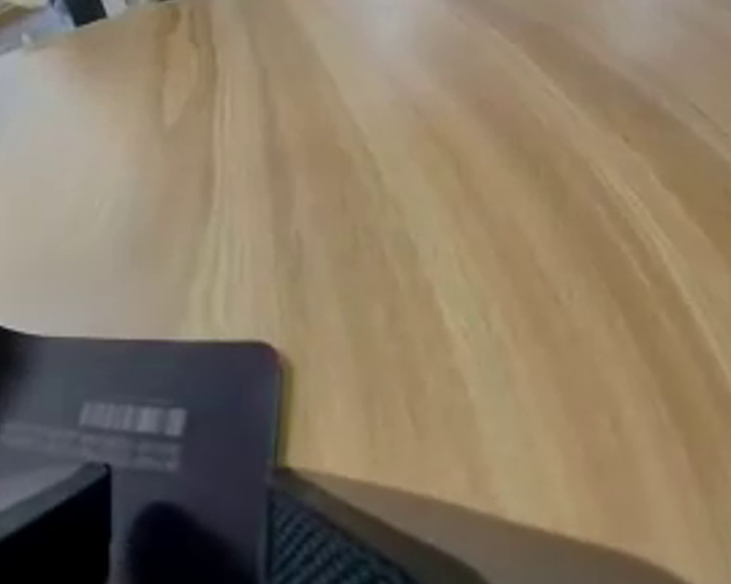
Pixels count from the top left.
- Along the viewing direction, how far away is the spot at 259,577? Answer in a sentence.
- The z-distance from the camera to the spot at 259,577 is 11.0 cm.
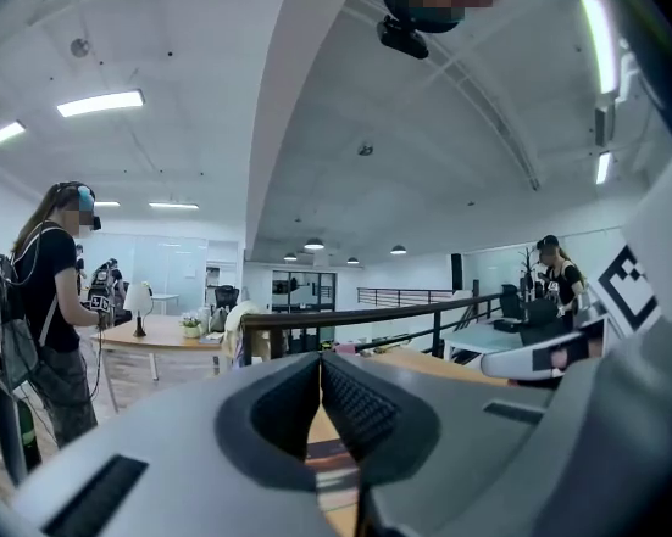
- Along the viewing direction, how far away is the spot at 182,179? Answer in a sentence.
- The z-distance from the camera to the spot at 182,179 is 331.6 cm.
